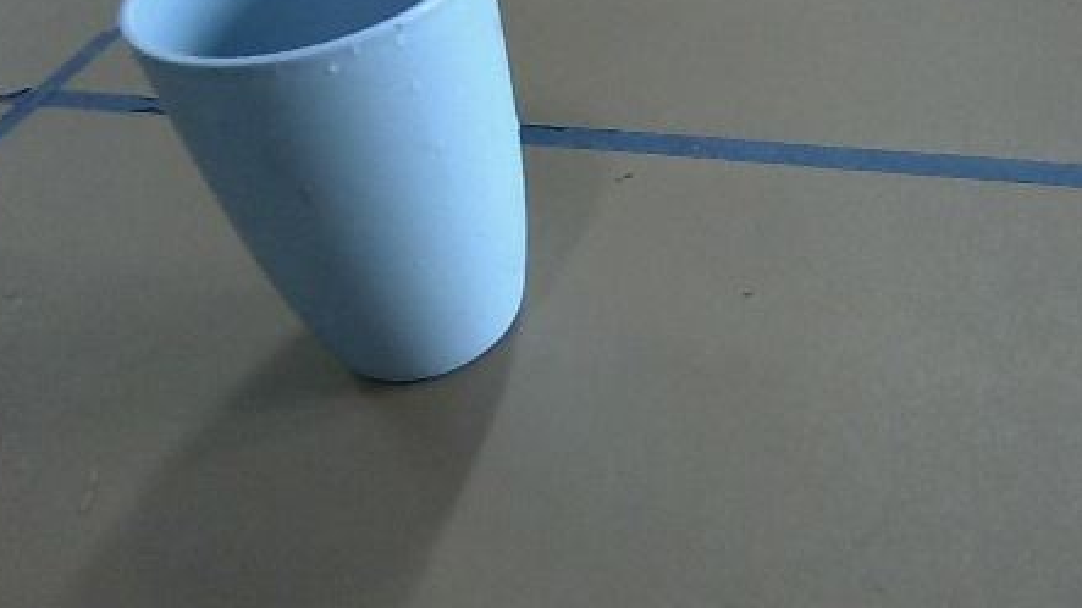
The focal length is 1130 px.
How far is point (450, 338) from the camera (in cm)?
28.1
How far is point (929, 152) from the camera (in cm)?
33.9
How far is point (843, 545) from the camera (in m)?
0.241
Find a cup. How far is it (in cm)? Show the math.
Pixel: (399, 172)
Edge pixels: (226, 209), (505, 52)
Apparent size = √((505 - 226)² + (209 - 52)²) = 320 px
Physical size ≈ 7.0 cm
Distance = focal length · physical size / apparent size = 1130 · 7.0 / 320 = 24.7 cm
